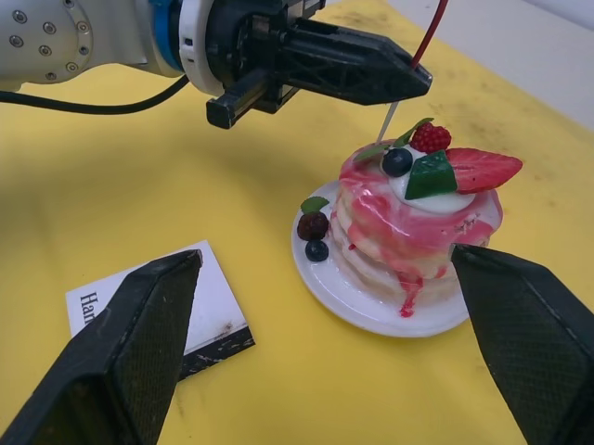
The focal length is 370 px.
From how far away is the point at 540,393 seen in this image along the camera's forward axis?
0.067 meters

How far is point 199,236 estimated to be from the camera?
0.232m

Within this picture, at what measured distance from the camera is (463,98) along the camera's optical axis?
355mm

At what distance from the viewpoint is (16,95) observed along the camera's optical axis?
0.637ft

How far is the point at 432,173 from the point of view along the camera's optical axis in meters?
0.160

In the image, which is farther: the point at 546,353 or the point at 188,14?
the point at 188,14

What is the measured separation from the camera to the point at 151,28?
0.186m

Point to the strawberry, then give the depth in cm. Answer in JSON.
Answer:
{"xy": [483, 169], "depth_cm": 16.6}

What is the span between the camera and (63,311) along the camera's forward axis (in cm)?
19.5

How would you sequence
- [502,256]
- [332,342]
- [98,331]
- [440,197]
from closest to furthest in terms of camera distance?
[98,331], [502,256], [440,197], [332,342]

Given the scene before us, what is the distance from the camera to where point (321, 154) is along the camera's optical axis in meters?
0.289

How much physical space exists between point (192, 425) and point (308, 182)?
171 millimetres

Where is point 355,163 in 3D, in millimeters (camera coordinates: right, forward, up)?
(29, 189, 30)

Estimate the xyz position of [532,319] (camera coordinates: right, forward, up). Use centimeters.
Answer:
(4.5, 6.9, -1.9)

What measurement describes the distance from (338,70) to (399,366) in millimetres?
153

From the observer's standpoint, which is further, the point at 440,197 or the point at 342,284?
the point at 342,284

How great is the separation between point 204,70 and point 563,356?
0.183 metres
